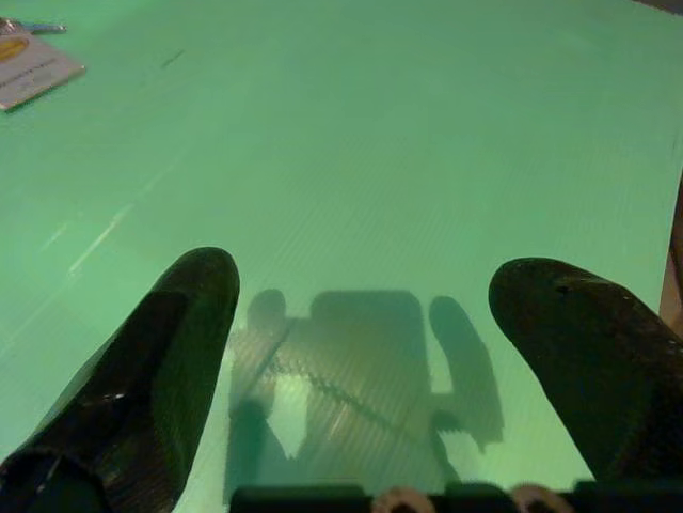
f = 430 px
From the camera's viewpoint, the farther of the surface at (393, 307) and the surface at (423, 34) is the surface at (423, 34).
From the viewpoint of this photo, the surface at (631, 219) is twenty-four centimetres away.
Comparing how far the surface at (345, 62) and the surface at (209, 136) are from the camera, the nearer is the surface at (209, 136).
The surface at (347, 150) sits twenty-five centimetres from the camera.
The z-distance from the camera to the surface at (155, 68) is twenty-eight centimetres.
Measured in 3D, the distance from the surface at (423, 34) to the surface at (631, 219) is nineteen centimetres.
A straight line from the surface at (209, 136) to the surface at (155, 68) would be seven centimetres long.
